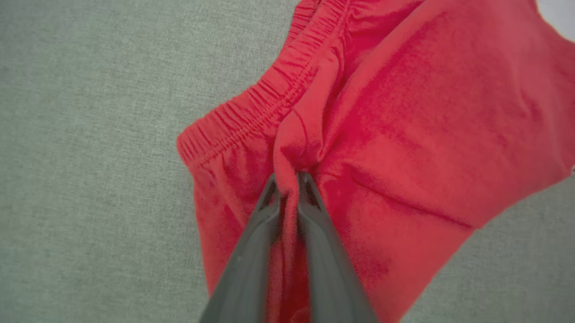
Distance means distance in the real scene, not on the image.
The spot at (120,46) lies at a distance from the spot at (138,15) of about 26mm.
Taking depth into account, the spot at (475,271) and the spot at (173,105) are 200mm apart.
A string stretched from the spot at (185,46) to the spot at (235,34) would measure 32mm.
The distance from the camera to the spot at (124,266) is 106mm.
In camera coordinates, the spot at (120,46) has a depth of 131mm.
